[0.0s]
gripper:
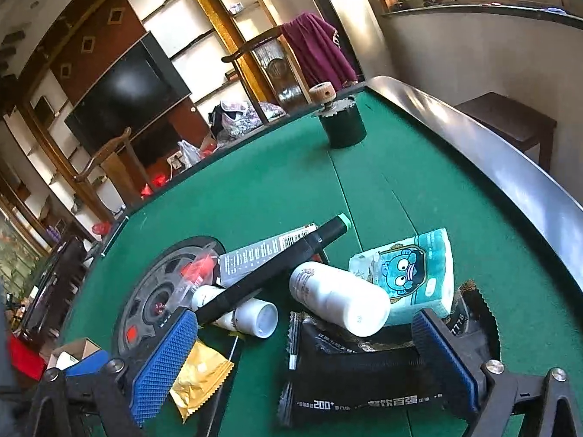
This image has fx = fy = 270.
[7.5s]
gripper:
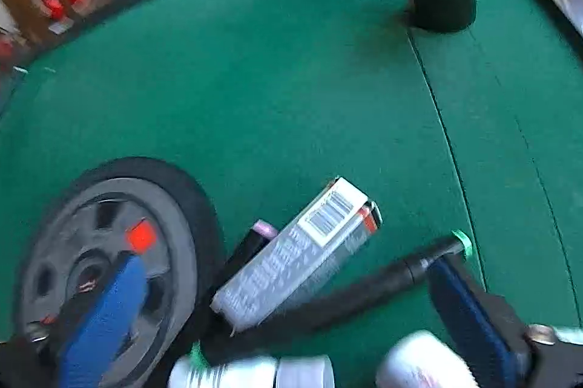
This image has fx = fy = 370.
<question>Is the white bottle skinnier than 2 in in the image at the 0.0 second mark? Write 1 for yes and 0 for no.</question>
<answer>1</answer>
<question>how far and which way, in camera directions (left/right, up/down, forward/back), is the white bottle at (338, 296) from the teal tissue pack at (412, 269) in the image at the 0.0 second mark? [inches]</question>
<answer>1.8 in to the left / 0.5 in down / 0.3 in back.</answer>
